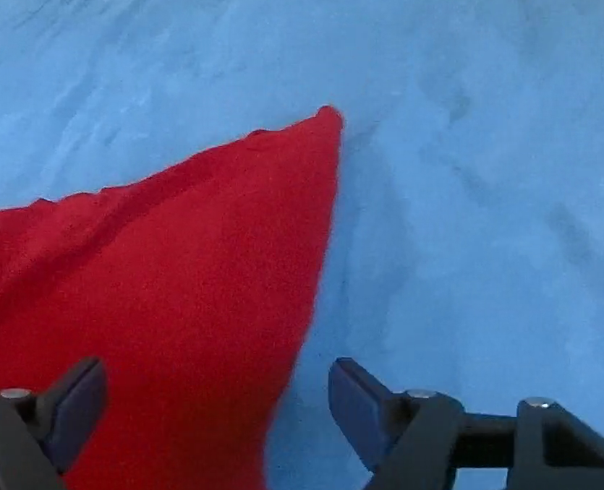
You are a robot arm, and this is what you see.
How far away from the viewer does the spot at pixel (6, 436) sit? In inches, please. 2.8 in
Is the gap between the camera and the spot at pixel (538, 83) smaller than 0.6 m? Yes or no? Yes
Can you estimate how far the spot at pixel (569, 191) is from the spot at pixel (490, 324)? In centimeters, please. 10.3 cm
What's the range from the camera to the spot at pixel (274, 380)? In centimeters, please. 20.0 cm
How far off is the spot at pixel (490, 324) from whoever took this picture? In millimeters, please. 228 mm
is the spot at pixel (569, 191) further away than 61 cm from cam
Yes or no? No
